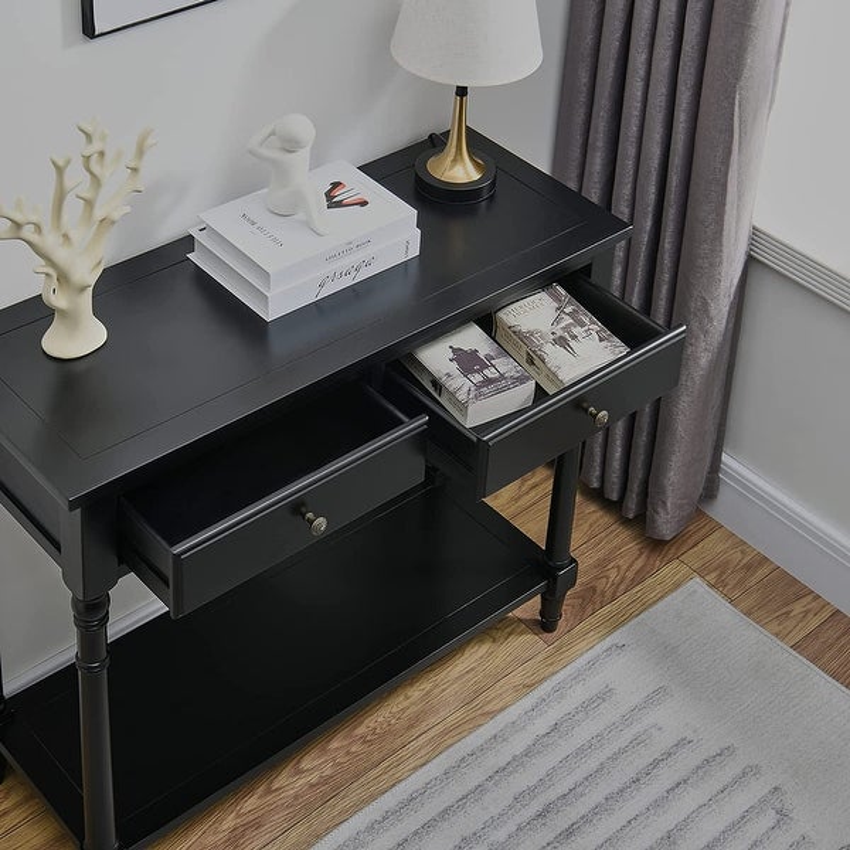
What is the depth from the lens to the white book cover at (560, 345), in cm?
209.8
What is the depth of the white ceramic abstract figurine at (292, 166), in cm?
197.6
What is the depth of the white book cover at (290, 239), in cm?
200.8
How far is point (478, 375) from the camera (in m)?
2.03
